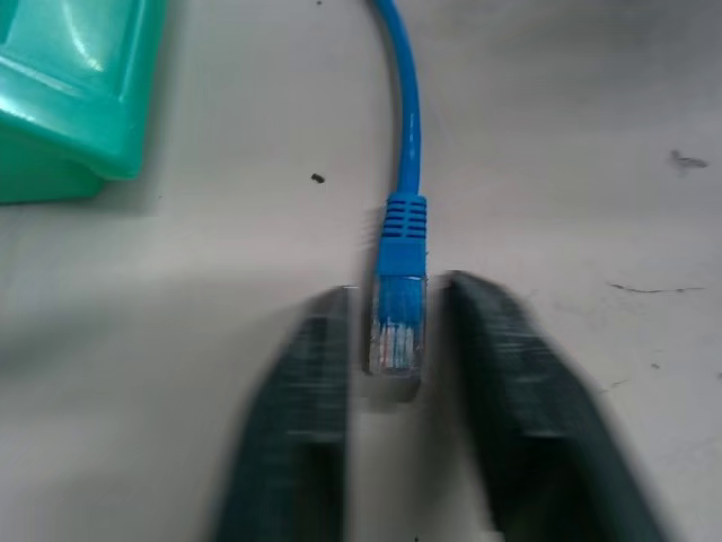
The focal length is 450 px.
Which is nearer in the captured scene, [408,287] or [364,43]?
[408,287]

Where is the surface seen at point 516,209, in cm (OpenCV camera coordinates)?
(3.8, -1.5, 10.8)

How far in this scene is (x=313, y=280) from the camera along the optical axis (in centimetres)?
10.4

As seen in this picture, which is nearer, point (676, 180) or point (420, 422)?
point (420, 422)

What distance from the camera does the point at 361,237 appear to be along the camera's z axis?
0.351ft

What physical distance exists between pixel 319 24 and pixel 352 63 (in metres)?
0.02

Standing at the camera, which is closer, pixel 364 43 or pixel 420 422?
pixel 420 422

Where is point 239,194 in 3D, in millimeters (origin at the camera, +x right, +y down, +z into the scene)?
(-31, -20, 113)

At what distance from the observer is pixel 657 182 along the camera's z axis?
11.2cm

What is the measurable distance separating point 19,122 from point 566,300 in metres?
0.12

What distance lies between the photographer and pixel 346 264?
105 mm

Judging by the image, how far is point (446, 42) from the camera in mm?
125

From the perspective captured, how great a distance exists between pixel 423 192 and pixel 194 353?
6.5cm

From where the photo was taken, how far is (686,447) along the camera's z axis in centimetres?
9.1

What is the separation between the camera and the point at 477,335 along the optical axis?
7.8 cm

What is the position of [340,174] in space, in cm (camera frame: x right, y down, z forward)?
(-0.5, -2.5, 11.4)

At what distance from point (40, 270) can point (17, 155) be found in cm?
3.0

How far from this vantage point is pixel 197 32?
5.21 inches

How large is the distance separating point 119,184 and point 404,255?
0.249 feet

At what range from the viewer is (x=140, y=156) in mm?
104
